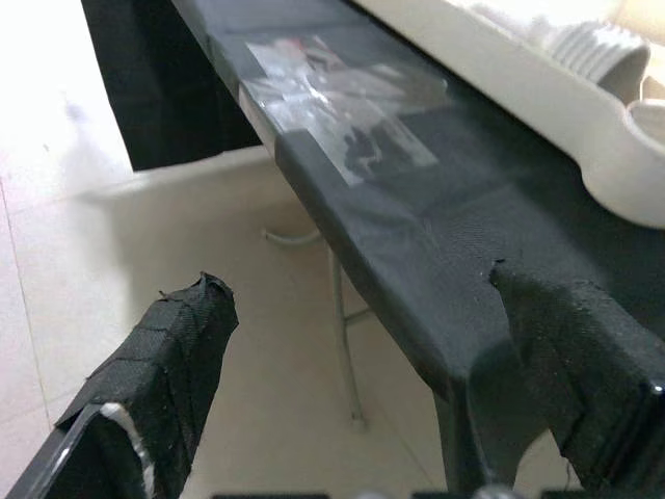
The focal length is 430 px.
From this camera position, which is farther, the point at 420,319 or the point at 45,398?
the point at 45,398

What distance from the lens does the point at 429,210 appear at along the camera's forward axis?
7.95 inches

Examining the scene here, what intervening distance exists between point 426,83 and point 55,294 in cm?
90.4

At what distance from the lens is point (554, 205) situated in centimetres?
21.5

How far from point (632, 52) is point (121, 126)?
0.956 metres

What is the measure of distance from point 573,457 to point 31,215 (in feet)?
3.868

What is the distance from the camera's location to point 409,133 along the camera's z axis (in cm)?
24.9

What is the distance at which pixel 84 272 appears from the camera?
91.5cm

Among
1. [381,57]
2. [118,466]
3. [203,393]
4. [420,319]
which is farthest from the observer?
[381,57]

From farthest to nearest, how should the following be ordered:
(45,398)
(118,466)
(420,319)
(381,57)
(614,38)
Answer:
(45,398)
(381,57)
(614,38)
(420,319)
(118,466)

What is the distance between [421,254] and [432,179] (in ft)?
0.182

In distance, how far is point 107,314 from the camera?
0.872 metres

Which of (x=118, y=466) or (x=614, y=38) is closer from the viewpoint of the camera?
(x=118, y=466)

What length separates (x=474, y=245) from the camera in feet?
0.617

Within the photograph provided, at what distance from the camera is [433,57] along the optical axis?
12.36 inches

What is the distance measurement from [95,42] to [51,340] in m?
0.583

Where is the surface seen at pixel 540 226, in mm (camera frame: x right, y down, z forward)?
(99, -12, 202)

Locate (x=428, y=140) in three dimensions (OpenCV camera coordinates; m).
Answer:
(0.054, -0.064, 0.244)

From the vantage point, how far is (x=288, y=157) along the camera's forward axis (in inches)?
9.13

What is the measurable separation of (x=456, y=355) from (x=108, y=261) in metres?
0.961

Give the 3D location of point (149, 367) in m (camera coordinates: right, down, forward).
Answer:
(-0.030, 0.019, 0.067)

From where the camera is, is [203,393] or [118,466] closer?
[118,466]

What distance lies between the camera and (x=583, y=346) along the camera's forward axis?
0.235 ft
